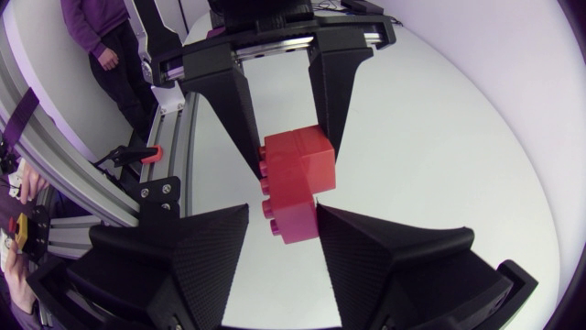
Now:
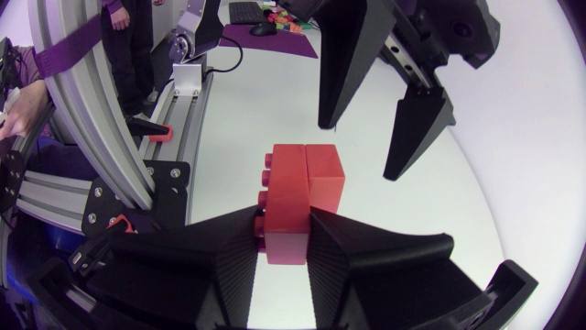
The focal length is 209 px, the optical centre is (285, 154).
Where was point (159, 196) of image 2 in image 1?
[143, 215]
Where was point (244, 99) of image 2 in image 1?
hidden
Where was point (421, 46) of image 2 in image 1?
out of view
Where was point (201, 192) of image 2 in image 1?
[199, 201]
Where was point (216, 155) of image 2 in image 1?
[209, 161]
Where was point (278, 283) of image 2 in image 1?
[286, 284]
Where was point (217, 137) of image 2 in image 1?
[209, 143]
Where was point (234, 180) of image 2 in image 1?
[229, 182]
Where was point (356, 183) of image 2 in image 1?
[365, 156]
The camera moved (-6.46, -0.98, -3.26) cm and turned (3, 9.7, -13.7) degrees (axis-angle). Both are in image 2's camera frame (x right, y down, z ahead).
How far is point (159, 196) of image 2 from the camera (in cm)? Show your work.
In image 1: (143, 215)
Lens distortion: too large to triangulate
Estimated depth ≈ 17.9 cm
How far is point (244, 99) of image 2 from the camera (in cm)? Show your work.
In image 1: hidden, so can't triangulate
Estimated depth ≈ 44.4 cm
